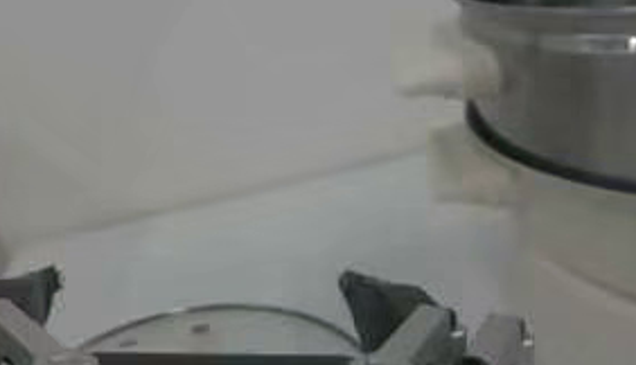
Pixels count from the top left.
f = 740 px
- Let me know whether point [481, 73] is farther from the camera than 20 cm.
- yes
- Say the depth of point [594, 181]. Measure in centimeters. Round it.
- It's roughly 34 cm from the lens.
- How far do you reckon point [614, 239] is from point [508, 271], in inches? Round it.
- About 9 in, straight-line.
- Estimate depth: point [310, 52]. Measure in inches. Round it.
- About 28 in.
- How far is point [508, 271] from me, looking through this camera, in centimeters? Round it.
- It's 56 cm away.
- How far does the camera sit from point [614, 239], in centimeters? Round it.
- Roughly 35 cm from the viewpoint.
